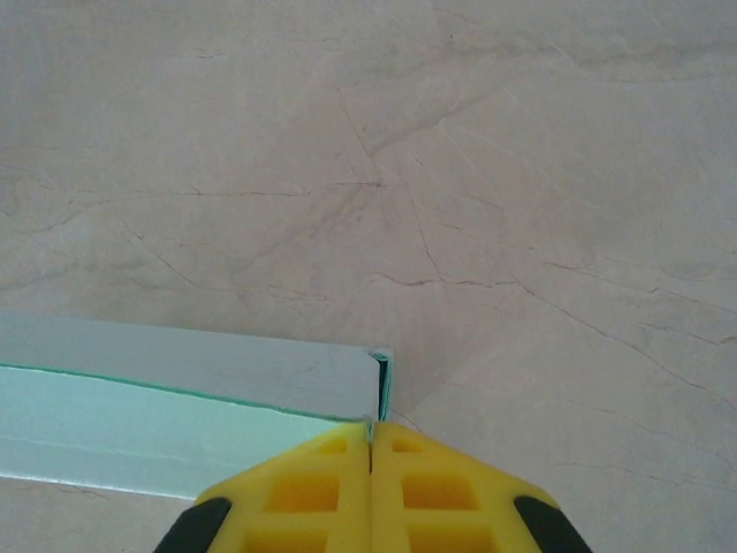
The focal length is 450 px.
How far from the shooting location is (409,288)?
0.22 metres

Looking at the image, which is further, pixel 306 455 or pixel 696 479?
pixel 696 479

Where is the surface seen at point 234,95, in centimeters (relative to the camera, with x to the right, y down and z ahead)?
(-7.1, -10.1, 24.8)

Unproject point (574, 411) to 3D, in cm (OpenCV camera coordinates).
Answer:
(9.4, 6.0, 20.1)

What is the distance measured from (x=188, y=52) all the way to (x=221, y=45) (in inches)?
0.79

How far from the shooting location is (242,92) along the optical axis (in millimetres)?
247

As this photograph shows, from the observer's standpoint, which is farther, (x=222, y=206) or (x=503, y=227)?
(x=222, y=206)

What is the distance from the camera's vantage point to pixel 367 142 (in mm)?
233

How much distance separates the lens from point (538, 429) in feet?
0.66

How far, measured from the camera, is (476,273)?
21.6 centimetres

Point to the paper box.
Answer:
(174, 398)

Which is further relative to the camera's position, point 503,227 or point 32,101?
point 32,101

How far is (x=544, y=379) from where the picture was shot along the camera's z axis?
0.672 ft

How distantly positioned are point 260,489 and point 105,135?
0.26m

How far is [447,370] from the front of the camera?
211 mm

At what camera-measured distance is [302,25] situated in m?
0.25

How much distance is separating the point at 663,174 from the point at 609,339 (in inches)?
3.26

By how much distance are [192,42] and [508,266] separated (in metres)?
0.21
